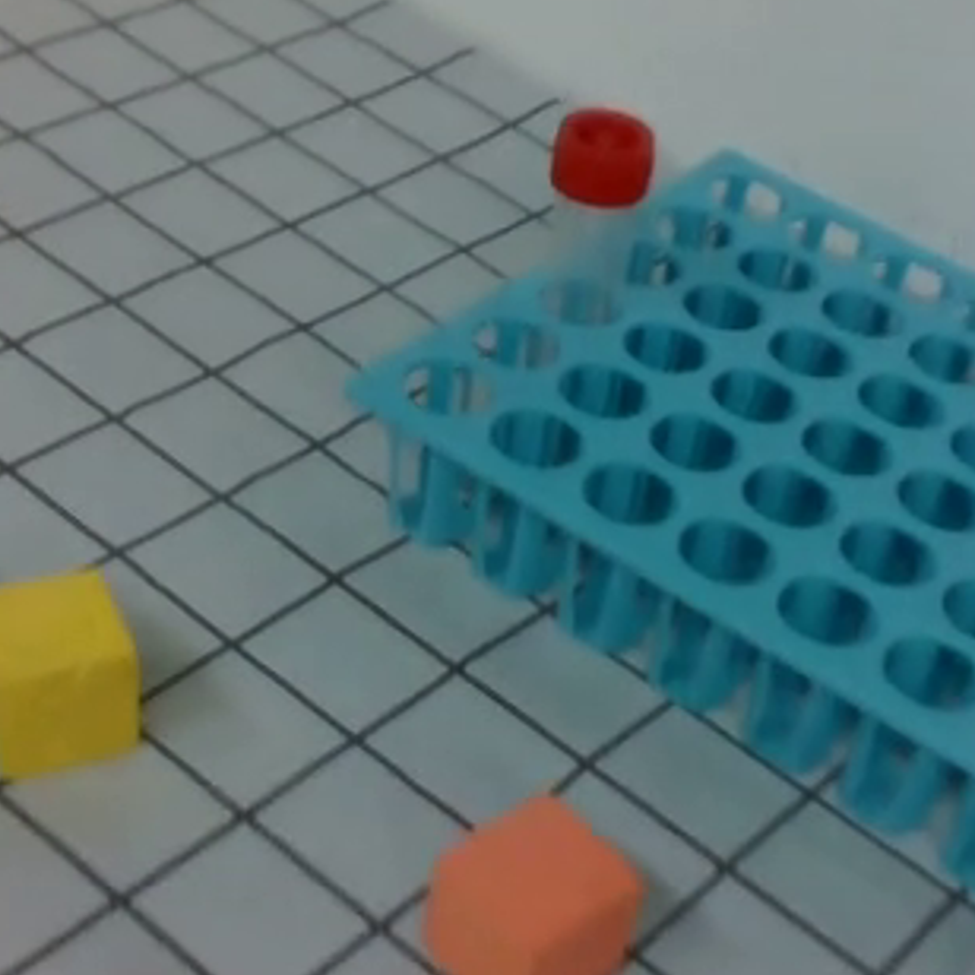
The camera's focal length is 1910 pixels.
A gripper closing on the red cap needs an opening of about 3 centimetres.
